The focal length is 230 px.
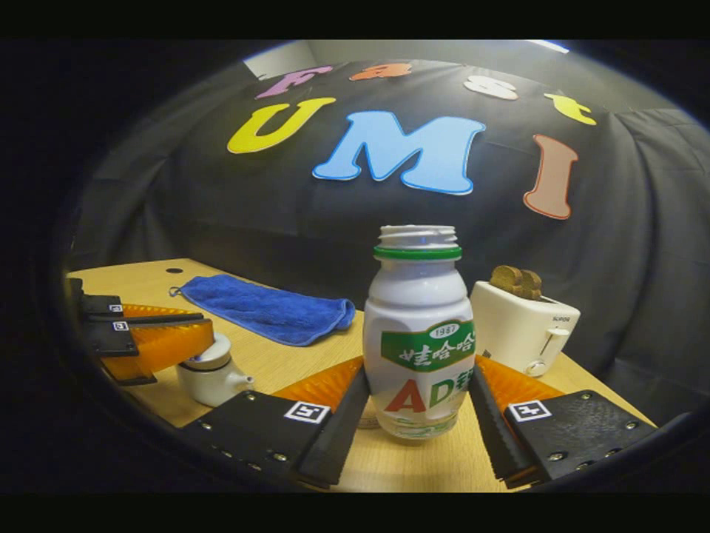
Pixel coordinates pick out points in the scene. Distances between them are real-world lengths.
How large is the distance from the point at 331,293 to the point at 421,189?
13.11 inches

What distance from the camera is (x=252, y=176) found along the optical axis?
546mm

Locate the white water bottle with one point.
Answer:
[419, 333]

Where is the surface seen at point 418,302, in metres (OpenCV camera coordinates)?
(0.026, 0.017, 0.089)

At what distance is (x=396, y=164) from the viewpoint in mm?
448

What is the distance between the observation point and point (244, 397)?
7.1 cm

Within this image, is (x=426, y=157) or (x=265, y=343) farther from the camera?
(x=426, y=157)

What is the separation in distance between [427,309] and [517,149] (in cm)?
57.1

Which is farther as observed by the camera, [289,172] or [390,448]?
[289,172]

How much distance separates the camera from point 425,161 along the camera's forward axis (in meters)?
0.430

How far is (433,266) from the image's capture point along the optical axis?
0.091m

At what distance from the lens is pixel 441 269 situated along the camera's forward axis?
0.093 m

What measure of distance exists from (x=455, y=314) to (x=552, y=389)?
0.073 meters

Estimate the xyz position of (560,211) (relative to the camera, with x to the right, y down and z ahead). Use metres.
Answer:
(0.477, -0.174, 0.344)

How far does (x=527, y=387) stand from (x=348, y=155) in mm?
565

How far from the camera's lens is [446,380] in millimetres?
91

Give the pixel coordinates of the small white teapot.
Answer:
(214, 381)

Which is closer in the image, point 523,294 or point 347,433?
point 347,433

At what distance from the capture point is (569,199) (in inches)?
12.94
